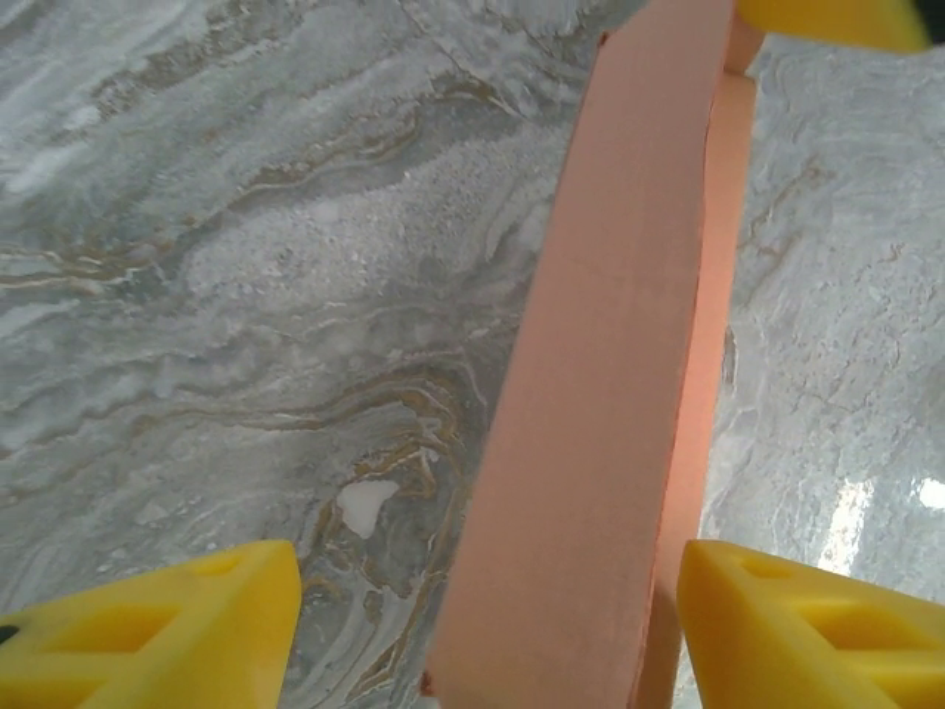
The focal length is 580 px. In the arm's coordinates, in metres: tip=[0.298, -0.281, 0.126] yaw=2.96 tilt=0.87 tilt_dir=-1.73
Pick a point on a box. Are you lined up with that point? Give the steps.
Box: pixel (591, 429)
Where the gripper would land if lowered straight down: (488, 576)
Offset right in the picture ≈ 0.017 m
Offset up in the picture ≈ 0.022 m
Picture right, in the arm's axes = (cos(yaw), sin(yaw)) = (cos(2.96), sin(2.96)) = (-0.984, 0.181)
Picture up, in the arm's axes = (-sin(yaw), cos(yaw)) = (-0.181, -0.984)
Move = offset right × picture right + offset up × picture up = 0.017 × (-0.984, 0.181) + 0.022 × (-0.181, -0.984) = (-0.021, -0.019) m
Goal = tip + move = (0.298, -0.281) + (-0.021, -0.019) = (0.277, -0.300) m
Distance to move = √((-0.021)² + (-0.019)²) = 0.028 m
Lined up (within 0.02 m)? 0.028 ≥ 0.02, so no
